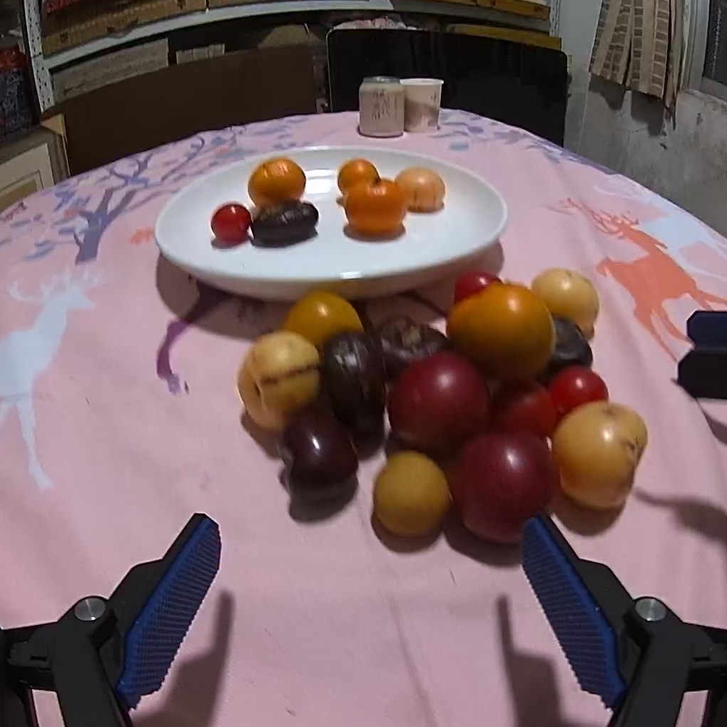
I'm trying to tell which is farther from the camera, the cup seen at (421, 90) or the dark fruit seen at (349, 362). the cup
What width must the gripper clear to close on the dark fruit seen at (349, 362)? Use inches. 0.9 in
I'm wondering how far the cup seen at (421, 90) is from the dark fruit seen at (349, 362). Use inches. 22.5 in
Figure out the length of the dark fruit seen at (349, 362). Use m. 0.040 m
